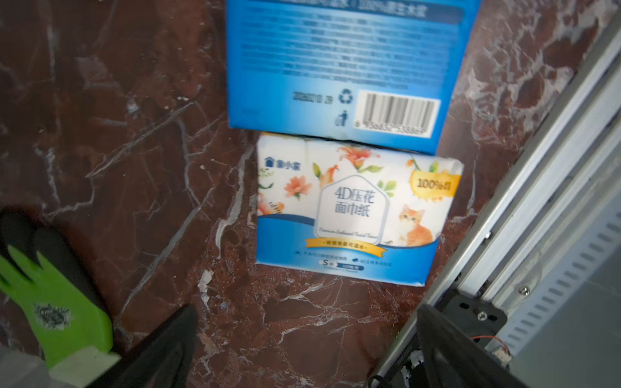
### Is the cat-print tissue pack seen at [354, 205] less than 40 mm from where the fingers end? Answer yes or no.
no

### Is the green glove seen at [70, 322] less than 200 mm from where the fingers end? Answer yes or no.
no

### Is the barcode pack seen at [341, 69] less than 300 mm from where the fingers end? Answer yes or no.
yes

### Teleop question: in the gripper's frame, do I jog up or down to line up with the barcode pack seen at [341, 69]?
up

